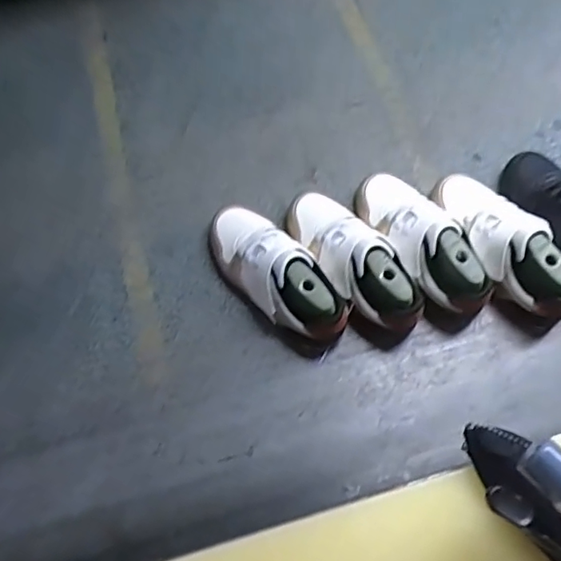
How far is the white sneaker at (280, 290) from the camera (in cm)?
54.8
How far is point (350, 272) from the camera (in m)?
0.506
